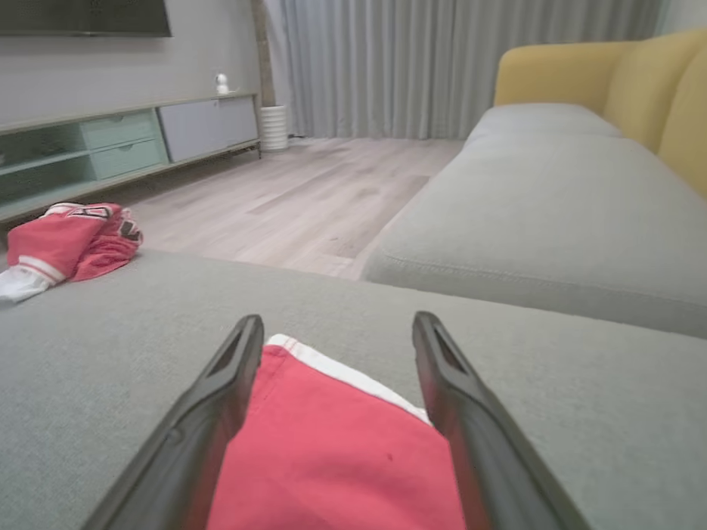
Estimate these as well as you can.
Say which is nearer to the lens: the red cloth located at (332,455) or the spot at (340,35). Return JSON. Answer: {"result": "red cloth located at (332,455)"}
How far does the camera sit from the spot at (151,202) in feet? Return JSON. Answer: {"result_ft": 7.0}
The spot at (23,407) or the spot at (429,112): which one is nearer the camera? Return JSON. Answer: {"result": "spot at (23,407)"}
How far away from the viewer does the spot at (598,299) sit in feet? Return JSON. Answer: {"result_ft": 1.5}
Which is the more faraway one, the spot at (167,133) or the spot at (253,153)? Return JSON. Answer: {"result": "spot at (253,153)"}
